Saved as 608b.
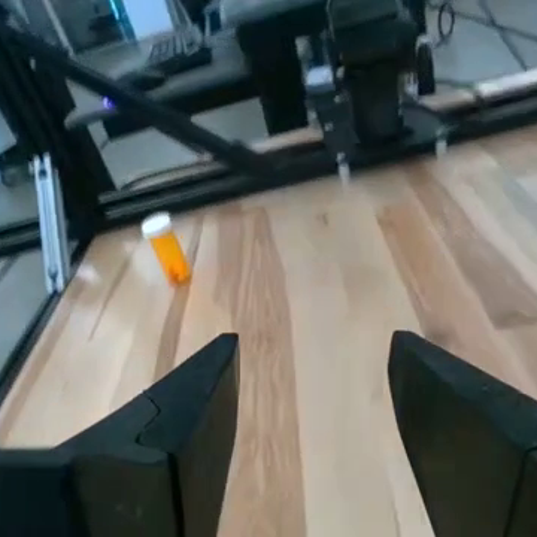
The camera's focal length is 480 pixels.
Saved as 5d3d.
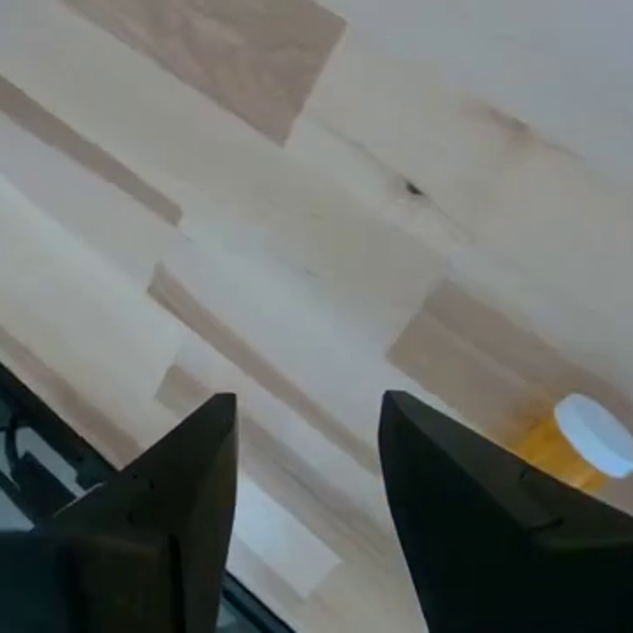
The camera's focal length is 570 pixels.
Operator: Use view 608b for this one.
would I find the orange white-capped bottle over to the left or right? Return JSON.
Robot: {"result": "left"}
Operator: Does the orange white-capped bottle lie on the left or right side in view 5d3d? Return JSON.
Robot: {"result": "right"}
